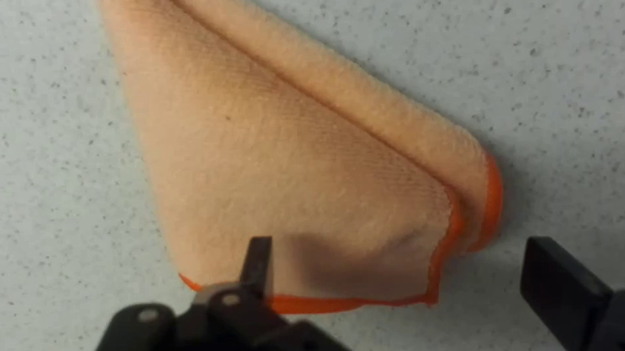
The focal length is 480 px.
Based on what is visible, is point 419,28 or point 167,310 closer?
point 167,310

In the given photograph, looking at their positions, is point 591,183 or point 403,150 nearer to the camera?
point 403,150

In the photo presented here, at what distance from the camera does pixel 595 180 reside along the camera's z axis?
197 millimetres

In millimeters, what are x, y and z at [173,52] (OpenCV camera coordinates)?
(-48, -42, 167)

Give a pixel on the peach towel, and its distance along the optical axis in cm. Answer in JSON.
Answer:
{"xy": [273, 148], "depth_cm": 17.0}

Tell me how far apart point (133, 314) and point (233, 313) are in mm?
22

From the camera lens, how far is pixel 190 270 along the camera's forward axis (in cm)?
19.9

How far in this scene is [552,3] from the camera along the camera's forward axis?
0.18m

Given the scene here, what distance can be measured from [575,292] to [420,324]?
10.8 cm

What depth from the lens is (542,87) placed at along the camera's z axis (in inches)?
7.41

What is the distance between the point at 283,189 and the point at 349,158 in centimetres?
2.6

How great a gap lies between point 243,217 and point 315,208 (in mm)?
29

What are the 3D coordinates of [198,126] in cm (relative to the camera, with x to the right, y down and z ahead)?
(-4.1, -1.7, 17.2)

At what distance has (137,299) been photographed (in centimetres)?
24.0

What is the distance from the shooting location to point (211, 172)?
0.583 ft

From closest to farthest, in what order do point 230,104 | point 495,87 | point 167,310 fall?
1. point 167,310
2. point 230,104
3. point 495,87

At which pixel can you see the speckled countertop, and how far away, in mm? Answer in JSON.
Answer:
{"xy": [12, 188], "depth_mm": 227}

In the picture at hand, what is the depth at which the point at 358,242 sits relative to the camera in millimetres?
176

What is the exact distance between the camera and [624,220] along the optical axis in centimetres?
20.1
